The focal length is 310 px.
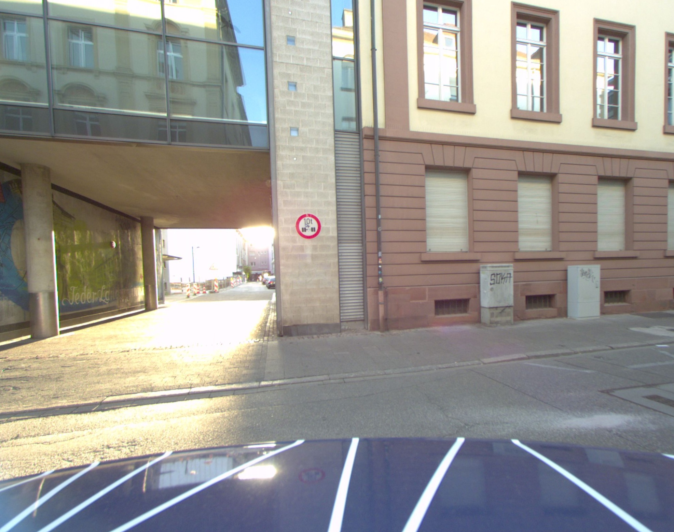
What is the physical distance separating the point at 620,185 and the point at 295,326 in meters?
10.3

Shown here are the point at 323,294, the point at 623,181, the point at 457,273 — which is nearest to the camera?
the point at 323,294

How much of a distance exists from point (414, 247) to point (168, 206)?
31.6 feet

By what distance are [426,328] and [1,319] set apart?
996 centimetres

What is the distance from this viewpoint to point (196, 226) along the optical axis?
17.1 meters

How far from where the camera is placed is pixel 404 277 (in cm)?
743

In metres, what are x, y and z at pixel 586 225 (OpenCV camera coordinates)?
(6.98, -1.14, 8.33)

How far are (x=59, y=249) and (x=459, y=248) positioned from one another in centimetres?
1155

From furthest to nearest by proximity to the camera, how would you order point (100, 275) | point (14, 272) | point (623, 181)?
1. point (100, 275)
2. point (623, 181)
3. point (14, 272)

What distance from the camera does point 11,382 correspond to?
5.23m

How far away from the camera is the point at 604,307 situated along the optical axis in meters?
8.34

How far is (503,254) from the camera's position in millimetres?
7843

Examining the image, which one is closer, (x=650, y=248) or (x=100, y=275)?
(x=650, y=248)

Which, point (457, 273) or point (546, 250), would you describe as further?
point (546, 250)

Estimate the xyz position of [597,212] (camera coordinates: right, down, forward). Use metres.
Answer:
(7.38, -1.50, 8.42)

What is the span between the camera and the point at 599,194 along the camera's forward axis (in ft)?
28.0

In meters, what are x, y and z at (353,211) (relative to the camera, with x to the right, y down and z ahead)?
(0.41, -1.28, 7.47)

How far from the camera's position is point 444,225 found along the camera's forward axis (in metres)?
7.83

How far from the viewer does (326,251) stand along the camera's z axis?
7.12m

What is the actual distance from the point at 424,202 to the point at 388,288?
2268 millimetres

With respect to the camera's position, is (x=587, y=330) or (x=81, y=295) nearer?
(x=587, y=330)

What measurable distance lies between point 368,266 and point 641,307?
8.52m

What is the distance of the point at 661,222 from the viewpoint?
29.1 ft
